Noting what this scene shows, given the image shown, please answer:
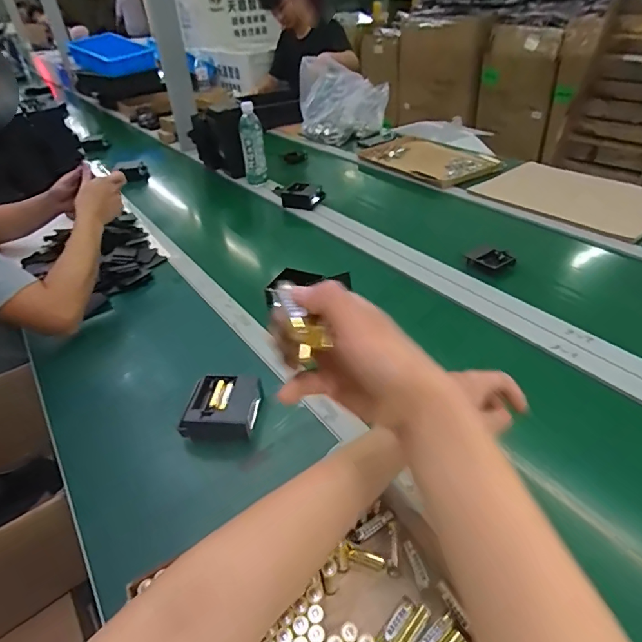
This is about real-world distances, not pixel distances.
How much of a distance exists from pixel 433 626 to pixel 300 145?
5.288ft

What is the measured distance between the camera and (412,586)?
0.40 metres

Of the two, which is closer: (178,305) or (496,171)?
(178,305)

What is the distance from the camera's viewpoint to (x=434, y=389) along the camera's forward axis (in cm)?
27.7

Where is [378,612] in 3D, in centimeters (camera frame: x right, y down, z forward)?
(5.2, 26.4, 39.0)

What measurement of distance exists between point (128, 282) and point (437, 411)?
30.14 inches

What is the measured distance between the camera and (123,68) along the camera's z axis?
215.6 centimetres

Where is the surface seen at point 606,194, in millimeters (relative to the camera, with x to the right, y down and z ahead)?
(742, -328, 1120)

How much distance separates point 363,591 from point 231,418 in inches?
9.66

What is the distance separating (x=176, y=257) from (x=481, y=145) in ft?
5.75

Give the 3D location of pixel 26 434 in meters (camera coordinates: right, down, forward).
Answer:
(-0.556, 0.215, 0.813)

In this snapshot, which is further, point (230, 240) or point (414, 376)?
point (230, 240)

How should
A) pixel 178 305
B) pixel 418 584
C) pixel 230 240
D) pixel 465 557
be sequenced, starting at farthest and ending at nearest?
pixel 230 240 > pixel 178 305 > pixel 418 584 > pixel 465 557

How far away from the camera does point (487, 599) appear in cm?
25.5

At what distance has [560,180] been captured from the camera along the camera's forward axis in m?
1.19

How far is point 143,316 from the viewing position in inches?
32.07

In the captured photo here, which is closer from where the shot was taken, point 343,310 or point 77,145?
point 343,310

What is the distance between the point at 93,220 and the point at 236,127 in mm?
611

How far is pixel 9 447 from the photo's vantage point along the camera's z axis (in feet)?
2.64

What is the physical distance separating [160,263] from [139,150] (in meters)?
1.06

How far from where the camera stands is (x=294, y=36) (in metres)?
2.35

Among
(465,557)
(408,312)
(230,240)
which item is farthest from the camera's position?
(230,240)

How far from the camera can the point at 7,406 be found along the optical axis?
0.78 meters
